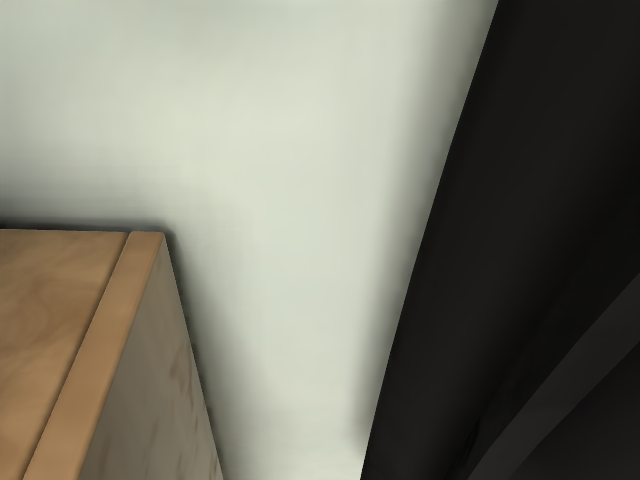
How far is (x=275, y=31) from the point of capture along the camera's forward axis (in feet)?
0.557

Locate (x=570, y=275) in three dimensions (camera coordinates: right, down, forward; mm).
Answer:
(58, 8, 108)

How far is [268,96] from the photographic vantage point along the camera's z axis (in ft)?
0.613

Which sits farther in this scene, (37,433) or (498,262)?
(37,433)

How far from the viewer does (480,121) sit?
105 mm

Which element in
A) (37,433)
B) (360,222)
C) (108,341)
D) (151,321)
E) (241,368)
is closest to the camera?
(37,433)

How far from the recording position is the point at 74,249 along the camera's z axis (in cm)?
20.6

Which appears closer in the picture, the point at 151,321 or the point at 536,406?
the point at 536,406

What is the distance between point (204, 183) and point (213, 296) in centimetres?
8.0

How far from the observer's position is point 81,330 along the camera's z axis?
6.89 inches

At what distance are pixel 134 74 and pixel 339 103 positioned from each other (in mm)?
81

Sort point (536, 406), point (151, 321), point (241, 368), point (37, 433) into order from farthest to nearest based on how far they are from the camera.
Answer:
point (241, 368) > point (151, 321) > point (37, 433) > point (536, 406)

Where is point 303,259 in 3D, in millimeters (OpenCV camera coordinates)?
(-9, 10, 249)

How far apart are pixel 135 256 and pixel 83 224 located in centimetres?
4.7

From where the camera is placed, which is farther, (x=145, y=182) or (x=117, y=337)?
(x=145, y=182)

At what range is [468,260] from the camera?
5.08 inches

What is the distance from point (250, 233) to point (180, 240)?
0.037 meters

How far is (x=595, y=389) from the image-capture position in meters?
0.104

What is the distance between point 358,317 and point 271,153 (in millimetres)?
124

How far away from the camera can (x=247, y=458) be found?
16.43 inches

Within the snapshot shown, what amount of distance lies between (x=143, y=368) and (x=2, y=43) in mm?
135

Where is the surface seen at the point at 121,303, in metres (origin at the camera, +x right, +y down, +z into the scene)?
(-0.079, 0.025, 0.185)

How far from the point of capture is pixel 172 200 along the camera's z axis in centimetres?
22.1
